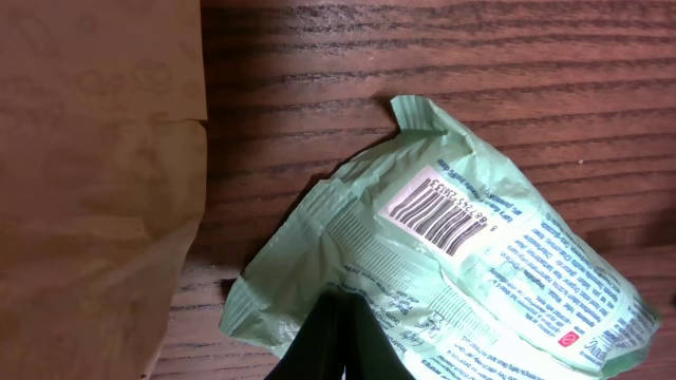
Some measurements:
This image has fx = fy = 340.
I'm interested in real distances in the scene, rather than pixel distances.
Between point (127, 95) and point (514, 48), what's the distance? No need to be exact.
0.09 m
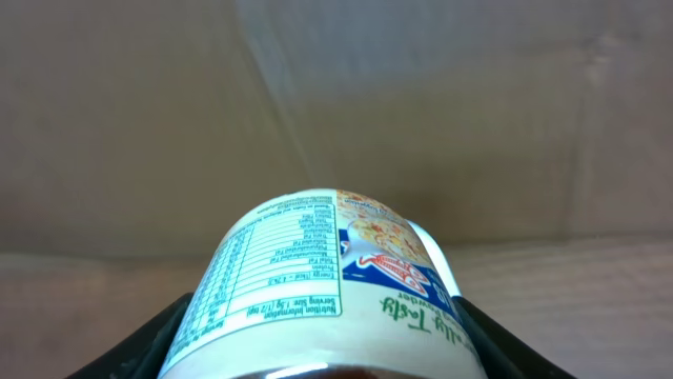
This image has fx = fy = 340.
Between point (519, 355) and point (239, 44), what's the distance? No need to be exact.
0.17 m
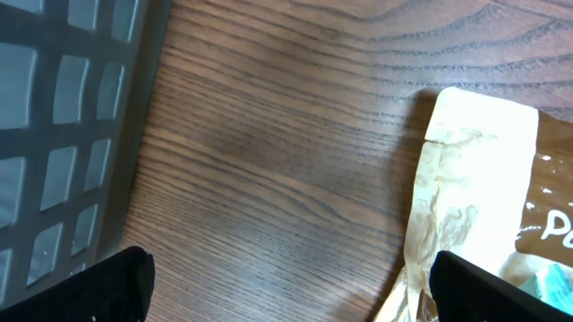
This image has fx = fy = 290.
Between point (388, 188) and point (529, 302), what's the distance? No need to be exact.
0.11 m
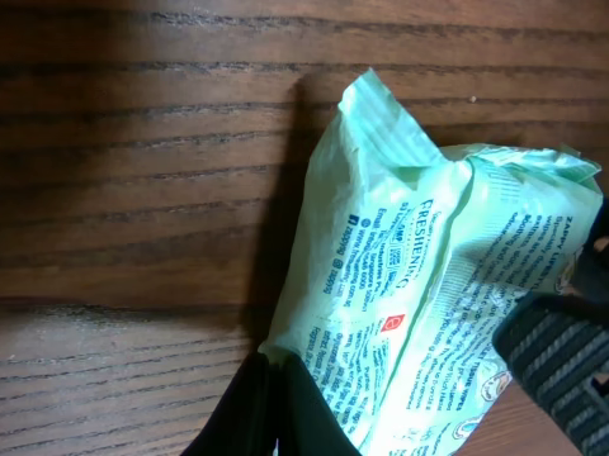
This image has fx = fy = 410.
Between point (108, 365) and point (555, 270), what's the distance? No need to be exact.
0.10 m
